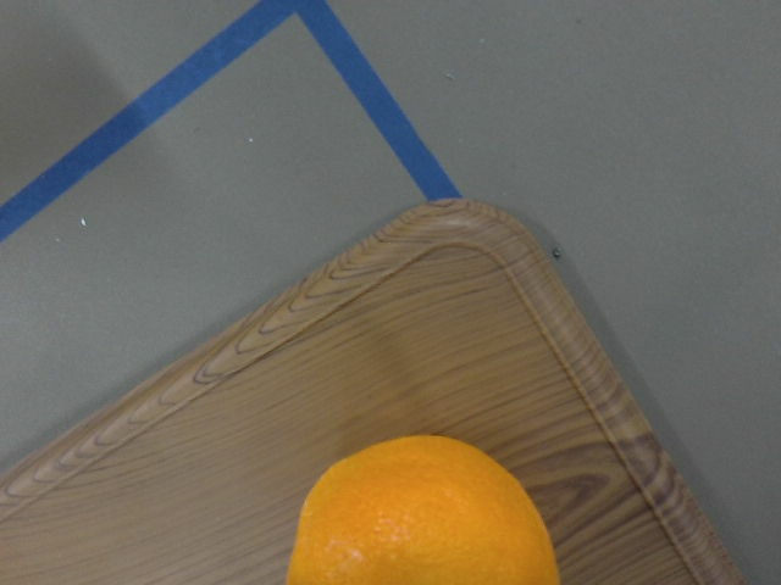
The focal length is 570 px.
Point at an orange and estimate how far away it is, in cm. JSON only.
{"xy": [416, 511], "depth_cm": 13.6}
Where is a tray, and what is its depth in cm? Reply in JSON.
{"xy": [443, 328], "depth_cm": 17.9}
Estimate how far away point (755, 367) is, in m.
0.19
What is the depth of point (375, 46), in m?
0.19
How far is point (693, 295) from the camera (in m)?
0.19
